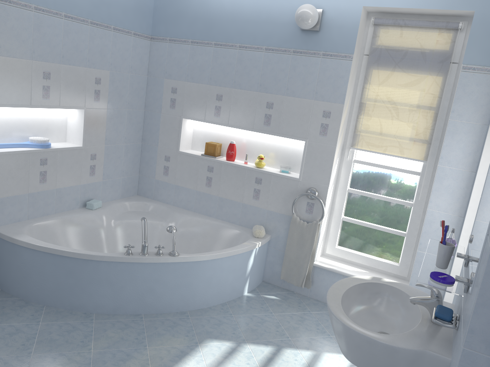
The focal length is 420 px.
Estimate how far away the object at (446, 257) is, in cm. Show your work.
Endpoints: (447, 242), (442, 269)
True size ≈ 10.7 cm
Size in pixels = √((447 - 442)² + (269 - 242)²) = 27 px
Depth = focal length × true size / size in pixels = 420 × 10.7 / 27 = 166.4 cm
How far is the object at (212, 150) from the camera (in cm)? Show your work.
Endpoints: (204, 149), (221, 149)
True size ≈ 15.8 cm
Size in pixels = 221 - 204 = 17 px
Depth = focal length × true size / size in pixels = 420 × 15.8 / 17 = 390.4 cm
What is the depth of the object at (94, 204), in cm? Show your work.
Endpoints: (86, 204), (102, 204)
True size ≈ 14.2 cm
Size in pixels = 102 - 86 = 16 px
Depth = focal length × true size / size in pixels = 420 × 14.2 / 16 = 372.8 cm
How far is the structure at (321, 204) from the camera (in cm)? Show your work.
Endpoints: (293, 202), (324, 214)
True size ≈ 28.2 cm
Size in pixels = √((324 - 293)² + (214 - 202)²) = 33 px
Depth = focal length × true size / size in pixels = 420 × 28.2 / 33 = 358.9 cm
